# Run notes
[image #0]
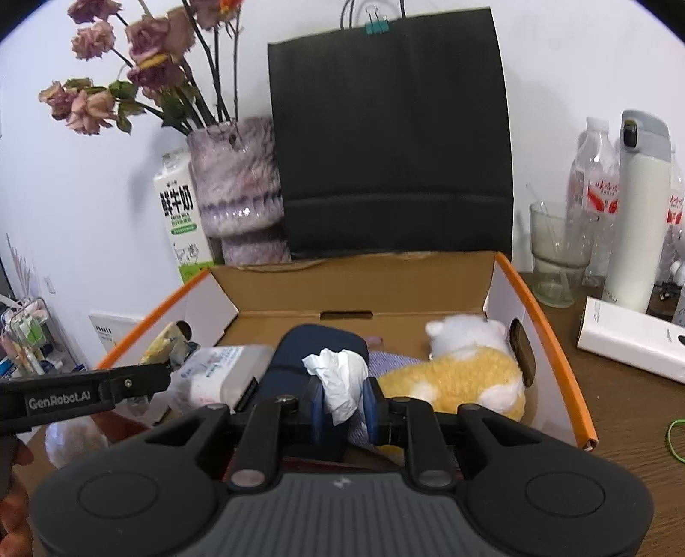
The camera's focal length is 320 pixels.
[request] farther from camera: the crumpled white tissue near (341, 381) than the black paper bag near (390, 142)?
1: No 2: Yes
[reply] 1: No
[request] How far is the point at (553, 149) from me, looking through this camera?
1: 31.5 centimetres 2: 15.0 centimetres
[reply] 1: 31.5 centimetres
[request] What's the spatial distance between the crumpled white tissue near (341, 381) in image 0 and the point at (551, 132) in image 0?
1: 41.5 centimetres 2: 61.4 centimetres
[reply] 1: 41.5 centimetres
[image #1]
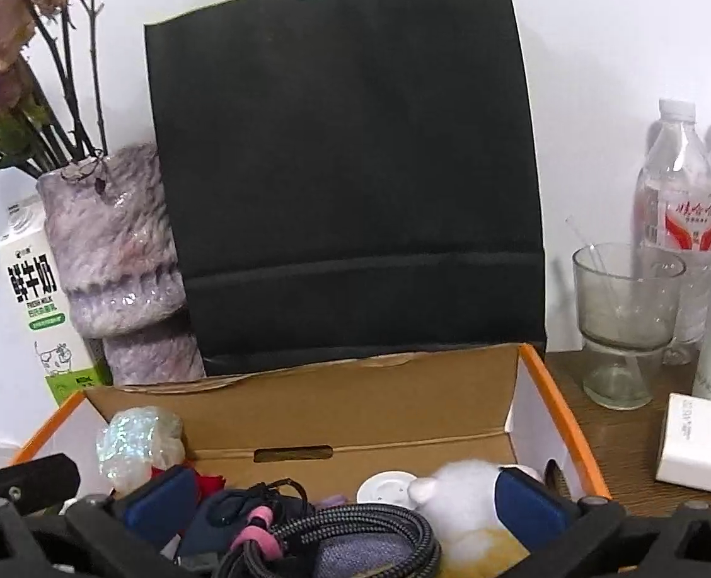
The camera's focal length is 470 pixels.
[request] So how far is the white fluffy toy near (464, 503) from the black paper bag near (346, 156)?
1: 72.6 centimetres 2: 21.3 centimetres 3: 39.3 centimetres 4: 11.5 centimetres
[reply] 2: 21.3 centimetres
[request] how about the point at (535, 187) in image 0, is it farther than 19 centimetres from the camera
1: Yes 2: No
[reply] 1: Yes
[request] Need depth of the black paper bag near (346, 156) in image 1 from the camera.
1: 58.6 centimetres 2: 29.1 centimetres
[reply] 2: 29.1 centimetres
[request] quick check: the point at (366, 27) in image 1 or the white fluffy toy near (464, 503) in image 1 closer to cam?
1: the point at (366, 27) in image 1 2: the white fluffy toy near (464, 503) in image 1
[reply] 2: the white fluffy toy near (464, 503) in image 1
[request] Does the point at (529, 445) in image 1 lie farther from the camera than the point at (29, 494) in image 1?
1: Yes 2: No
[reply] 1: Yes
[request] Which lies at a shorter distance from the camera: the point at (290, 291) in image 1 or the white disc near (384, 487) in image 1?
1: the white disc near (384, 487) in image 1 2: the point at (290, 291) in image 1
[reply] 1: the white disc near (384, 487) in image 1
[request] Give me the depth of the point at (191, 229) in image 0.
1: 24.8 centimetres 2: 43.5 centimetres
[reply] 2: 43.5 centimetres
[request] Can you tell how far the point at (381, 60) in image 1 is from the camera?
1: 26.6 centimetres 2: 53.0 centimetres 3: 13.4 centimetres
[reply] 1: 26.6 centimetres
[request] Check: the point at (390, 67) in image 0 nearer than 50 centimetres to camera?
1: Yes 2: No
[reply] 1: Yes
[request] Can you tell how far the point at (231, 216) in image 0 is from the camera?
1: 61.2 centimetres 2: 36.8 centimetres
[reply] 2: 36.8 centimetres
